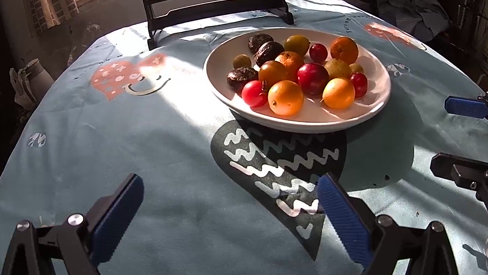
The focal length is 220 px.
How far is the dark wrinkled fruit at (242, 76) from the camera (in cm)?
27.9
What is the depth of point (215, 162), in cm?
20.5
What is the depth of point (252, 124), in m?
0.237
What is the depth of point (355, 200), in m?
0.079
